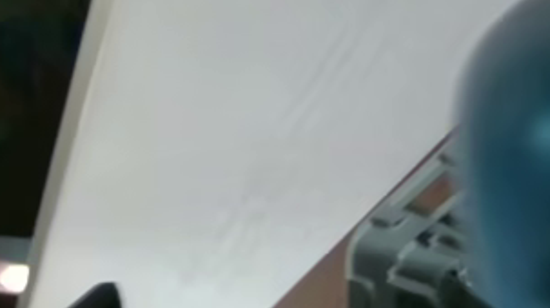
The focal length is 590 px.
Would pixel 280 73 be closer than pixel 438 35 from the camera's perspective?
No

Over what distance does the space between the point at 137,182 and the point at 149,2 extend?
0.275 metres

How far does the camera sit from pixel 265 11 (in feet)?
1.664

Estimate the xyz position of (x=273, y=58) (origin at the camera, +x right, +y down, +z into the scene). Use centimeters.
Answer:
(-0.2, -9.0, 54.9)

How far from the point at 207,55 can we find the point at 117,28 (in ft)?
0.291

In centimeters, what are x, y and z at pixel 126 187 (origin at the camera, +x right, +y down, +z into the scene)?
(-18.6, 4.1, 73.8)

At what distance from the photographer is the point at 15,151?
1.648 metres

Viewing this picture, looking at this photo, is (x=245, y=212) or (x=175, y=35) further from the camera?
(x=245, y=212)

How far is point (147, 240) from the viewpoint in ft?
2.714

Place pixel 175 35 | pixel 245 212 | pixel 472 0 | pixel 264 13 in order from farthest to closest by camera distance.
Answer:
pixel 245 212 → pixel 175 35 → pixel 264 13 → pixel 472 0

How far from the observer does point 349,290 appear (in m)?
0.478

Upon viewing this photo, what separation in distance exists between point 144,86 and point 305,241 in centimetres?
31.5

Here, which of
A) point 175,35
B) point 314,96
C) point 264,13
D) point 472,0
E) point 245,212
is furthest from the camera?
point 245,212

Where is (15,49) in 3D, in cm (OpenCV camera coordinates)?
(-65.1, -26.2, 144.7)

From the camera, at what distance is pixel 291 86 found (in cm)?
57.3

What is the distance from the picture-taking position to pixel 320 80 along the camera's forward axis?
22.16 inches

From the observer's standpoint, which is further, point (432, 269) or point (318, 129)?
point (318, 129)

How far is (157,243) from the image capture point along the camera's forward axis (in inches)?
32.79

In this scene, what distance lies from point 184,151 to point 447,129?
0.944 ft

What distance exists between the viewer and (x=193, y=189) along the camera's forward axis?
724 millimetres

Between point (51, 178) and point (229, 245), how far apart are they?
250mm

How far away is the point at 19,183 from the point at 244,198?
1.114 meters

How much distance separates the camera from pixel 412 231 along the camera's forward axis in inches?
18.86
